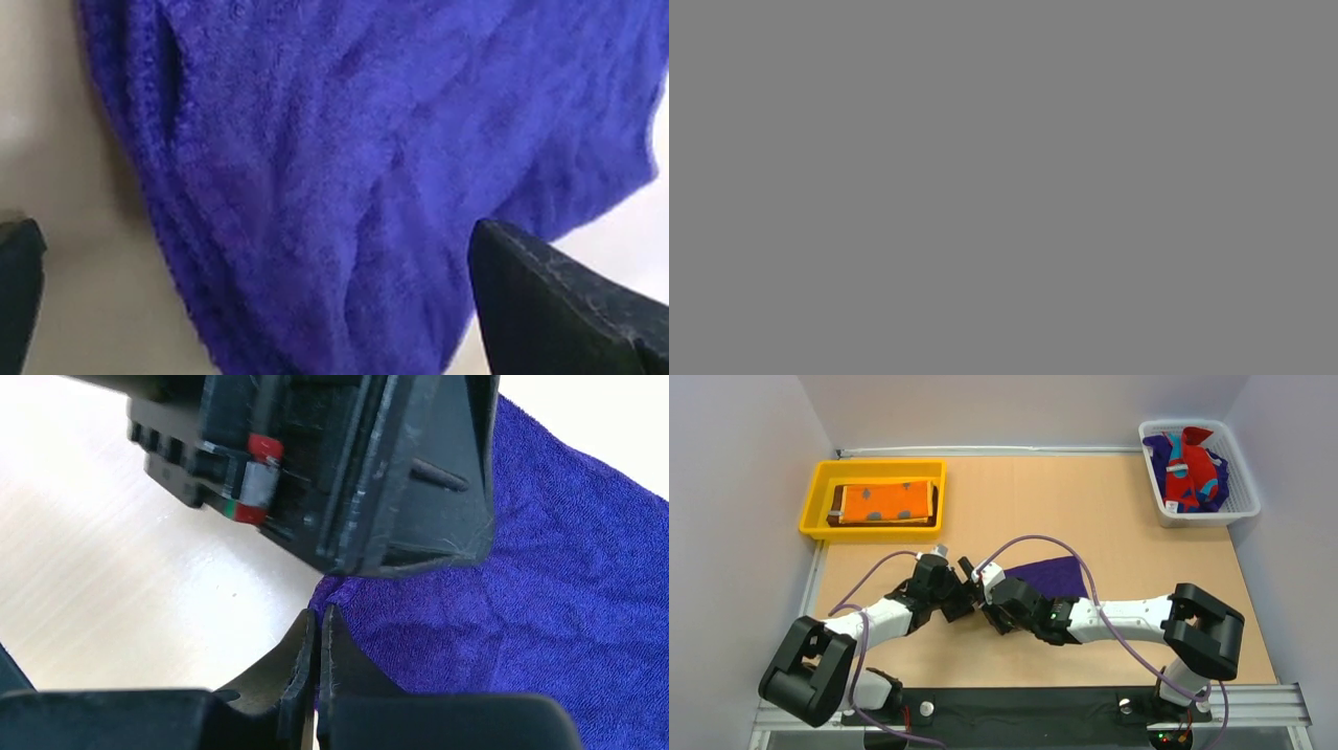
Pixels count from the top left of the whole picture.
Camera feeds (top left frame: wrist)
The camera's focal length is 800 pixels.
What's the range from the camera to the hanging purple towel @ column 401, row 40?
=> Approx. 19.7 centimeters.
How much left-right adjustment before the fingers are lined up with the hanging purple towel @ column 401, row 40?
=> 3.5 centimeters to the right.
